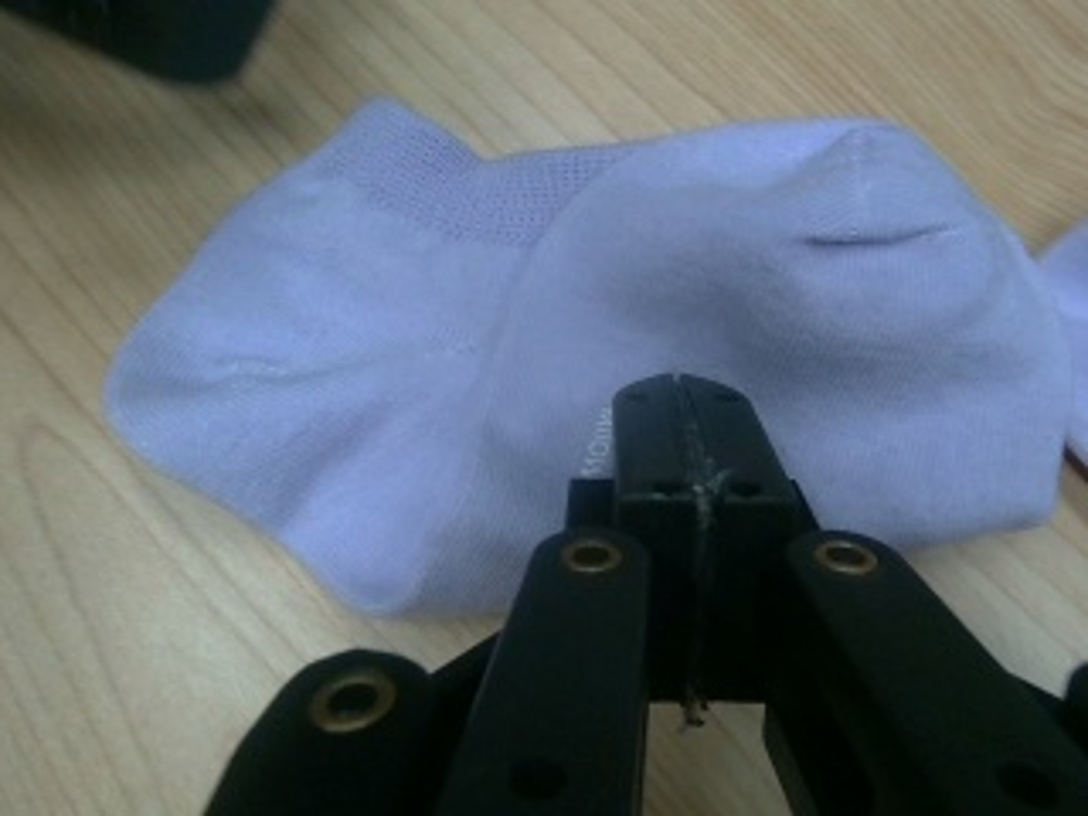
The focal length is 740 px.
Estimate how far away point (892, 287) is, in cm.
10.5
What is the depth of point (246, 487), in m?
0.108
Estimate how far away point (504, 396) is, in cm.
9.5
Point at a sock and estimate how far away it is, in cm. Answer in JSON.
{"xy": [402, 328], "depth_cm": 11.9}
